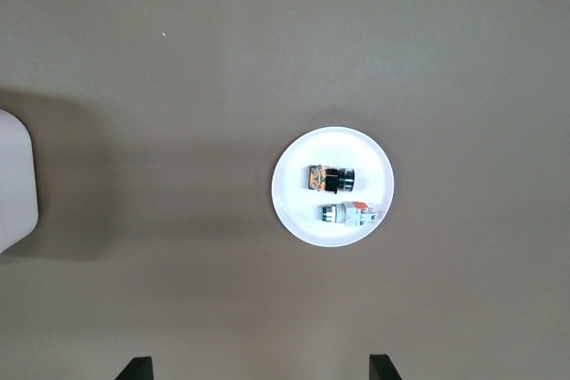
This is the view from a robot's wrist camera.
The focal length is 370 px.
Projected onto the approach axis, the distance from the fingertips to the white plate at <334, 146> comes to 15.6 inches.
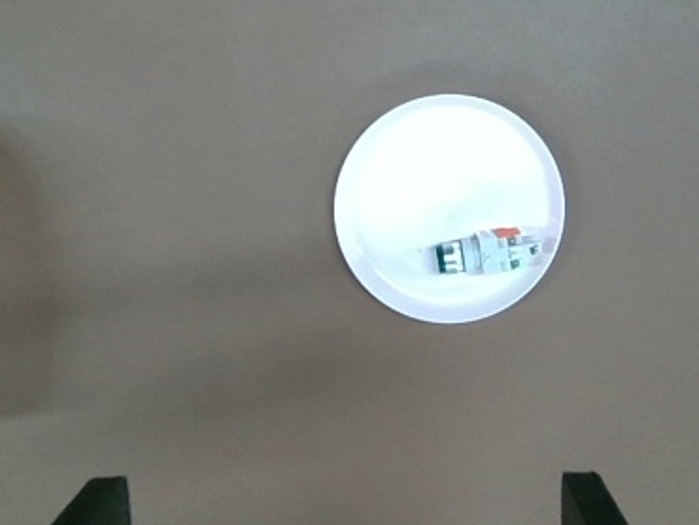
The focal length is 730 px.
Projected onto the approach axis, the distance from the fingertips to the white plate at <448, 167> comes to 17.2 inches.
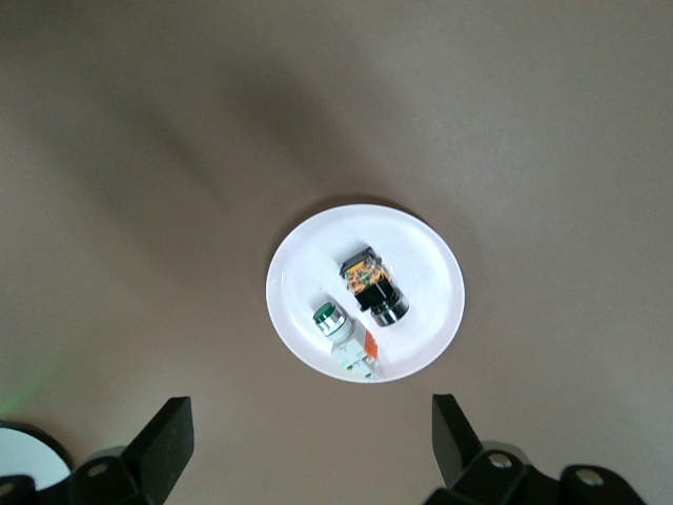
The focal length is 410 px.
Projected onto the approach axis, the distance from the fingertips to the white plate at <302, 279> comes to 9.1 inches.
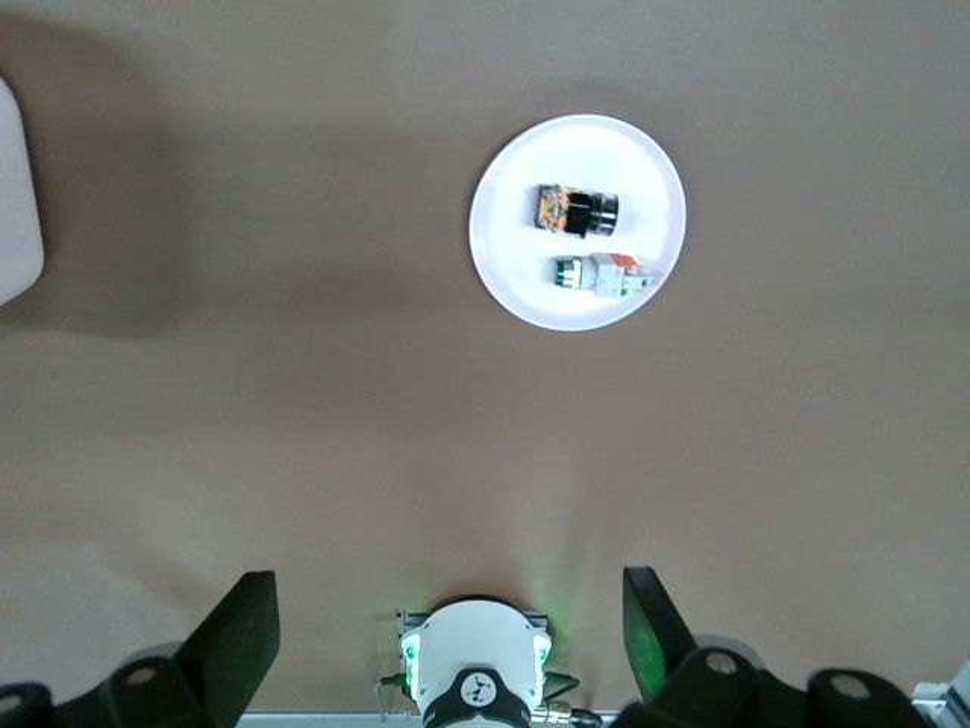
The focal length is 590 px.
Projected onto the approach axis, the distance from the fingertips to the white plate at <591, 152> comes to 13.4 inches.
